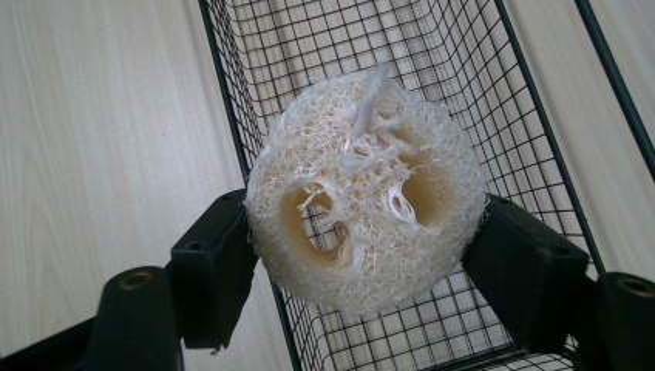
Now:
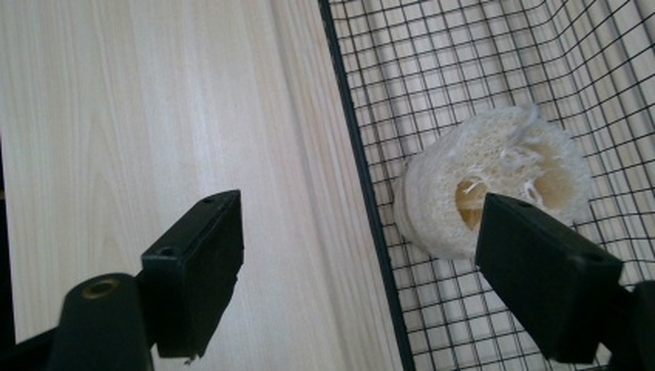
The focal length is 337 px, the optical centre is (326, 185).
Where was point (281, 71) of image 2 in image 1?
[205, 100]
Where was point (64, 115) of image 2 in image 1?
out of view
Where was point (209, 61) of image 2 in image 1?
[136, 93]
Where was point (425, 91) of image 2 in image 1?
hidden
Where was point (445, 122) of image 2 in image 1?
hidden
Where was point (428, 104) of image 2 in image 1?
hidden
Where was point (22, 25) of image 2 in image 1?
out of view
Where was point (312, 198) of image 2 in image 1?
hidden
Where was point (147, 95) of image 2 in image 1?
[78, 128]
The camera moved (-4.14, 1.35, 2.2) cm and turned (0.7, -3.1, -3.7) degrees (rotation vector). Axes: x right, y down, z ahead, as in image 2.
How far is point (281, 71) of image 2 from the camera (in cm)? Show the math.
Match in image 1: (205, 100)
Lens distortion: small
Without the rotation = (205, 100) rotated by (-0.7, 3.1, 3.7) degrees = (231, 99)
Parallax in x = 231 - 281 = -50 px
Pixels from centre = 231 - 326 = -95 px
Depth = (focal length * move right - pixels from centre * move ahead) / parallax = (337 * (-4.14) - (-95) * 2.2) / (-50) = (-1395.18 - (-209)) / (-50) = -1186.18 / (-50) = 23.7 cm
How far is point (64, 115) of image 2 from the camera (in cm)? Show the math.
Match in image 1: out of view, so can't triangulate
Depth by eye ≈ 23.9 cm
